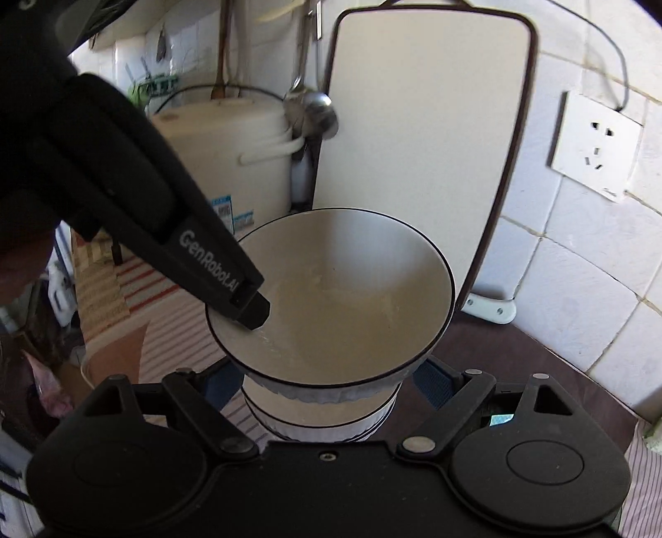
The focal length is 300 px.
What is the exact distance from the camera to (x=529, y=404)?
0.215 ft

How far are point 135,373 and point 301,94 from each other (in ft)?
1.316

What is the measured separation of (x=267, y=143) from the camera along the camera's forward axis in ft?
1.280

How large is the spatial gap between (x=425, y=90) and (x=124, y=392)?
0.364m

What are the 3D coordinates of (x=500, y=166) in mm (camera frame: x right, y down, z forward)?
(172, -118, 254)

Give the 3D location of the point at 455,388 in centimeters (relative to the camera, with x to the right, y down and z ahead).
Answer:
(4.3, 3.5, 9.4)

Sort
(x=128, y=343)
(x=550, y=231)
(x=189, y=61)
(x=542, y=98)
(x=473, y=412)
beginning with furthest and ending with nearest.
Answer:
(x=189, y=61)
(x=128, y=343)
(x=550, y=231)
(x=542, y=98)
(x=473, y=412)

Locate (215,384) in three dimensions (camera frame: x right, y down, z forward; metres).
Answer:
(-0.040, 0.035, 0.102)

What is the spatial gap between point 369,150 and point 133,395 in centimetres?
37.3

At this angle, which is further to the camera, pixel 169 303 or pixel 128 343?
pixel 169 303

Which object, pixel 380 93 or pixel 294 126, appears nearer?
pixel 380 93

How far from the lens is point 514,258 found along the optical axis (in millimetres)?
325

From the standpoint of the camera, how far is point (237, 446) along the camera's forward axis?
0.055 meters

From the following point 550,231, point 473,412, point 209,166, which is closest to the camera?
point 473,412

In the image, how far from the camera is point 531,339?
12.88 inches

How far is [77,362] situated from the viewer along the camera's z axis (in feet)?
3.620

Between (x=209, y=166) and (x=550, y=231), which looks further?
(x=209, y=166)

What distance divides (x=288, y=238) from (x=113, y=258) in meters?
0.423

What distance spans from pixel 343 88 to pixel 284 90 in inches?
6.44

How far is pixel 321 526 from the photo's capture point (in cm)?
3.7

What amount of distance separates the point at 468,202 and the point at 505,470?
0.301m

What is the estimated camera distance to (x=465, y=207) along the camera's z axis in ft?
0.977

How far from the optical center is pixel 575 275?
26.8 centimetres
